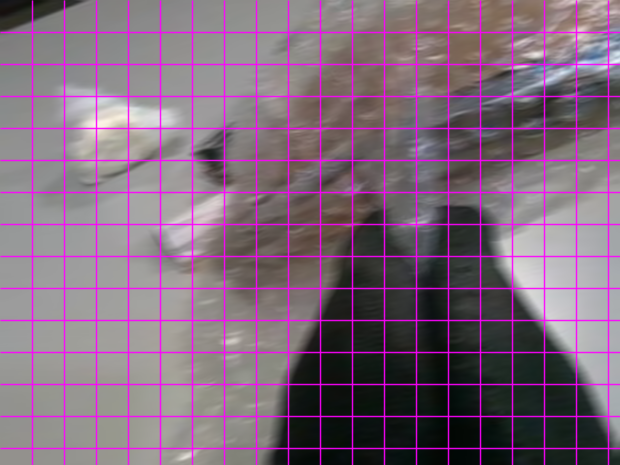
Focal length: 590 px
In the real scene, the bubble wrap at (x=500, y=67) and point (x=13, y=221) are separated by 32.1 centimetres, point to point.
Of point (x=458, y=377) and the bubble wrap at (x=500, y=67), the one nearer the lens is point (x=458, y=377).
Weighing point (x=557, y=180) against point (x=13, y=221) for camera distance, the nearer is point (x=557, y=180).
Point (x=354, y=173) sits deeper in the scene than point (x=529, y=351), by 4.5 centimetres.
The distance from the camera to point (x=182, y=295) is 26.9 centimetres.
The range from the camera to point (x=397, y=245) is 8.7 centimetres.
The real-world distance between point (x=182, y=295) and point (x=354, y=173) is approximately 18.0 centimetres.
